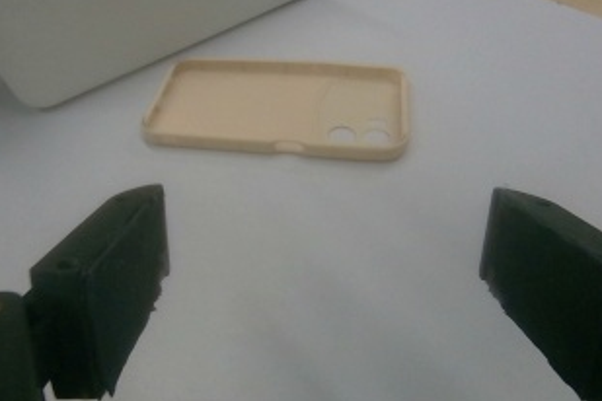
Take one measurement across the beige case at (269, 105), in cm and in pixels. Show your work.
Real size ~ 16.7 cm
Edge pixels: (158, 97), (405, 116)
Size in the image = sqrt((405 - 158)**2 + (116 - 97)**2) = 248 px
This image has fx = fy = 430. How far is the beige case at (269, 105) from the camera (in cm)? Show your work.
Distance = focal length * real size / size in the image = 430 * 16.7 / 248 = 29.0 cm
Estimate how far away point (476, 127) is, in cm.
25.7
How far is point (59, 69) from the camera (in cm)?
28.0
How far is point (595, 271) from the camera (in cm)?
6.8
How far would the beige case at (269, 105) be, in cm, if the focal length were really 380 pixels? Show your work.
Distance = focal length * real size / size in the image = 380 * 16.7 / 248 = 25.6 cm
